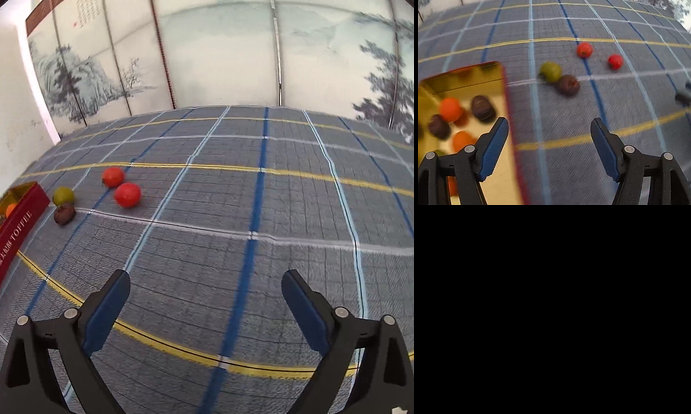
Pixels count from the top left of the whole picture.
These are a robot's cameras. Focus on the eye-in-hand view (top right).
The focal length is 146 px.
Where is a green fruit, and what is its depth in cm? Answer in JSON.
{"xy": [550, 71], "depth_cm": 23.1}
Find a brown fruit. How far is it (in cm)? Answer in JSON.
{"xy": [568, 84], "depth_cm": 22.7}
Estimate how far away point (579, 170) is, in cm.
16.5
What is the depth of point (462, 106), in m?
0.22
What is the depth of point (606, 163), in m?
0.07
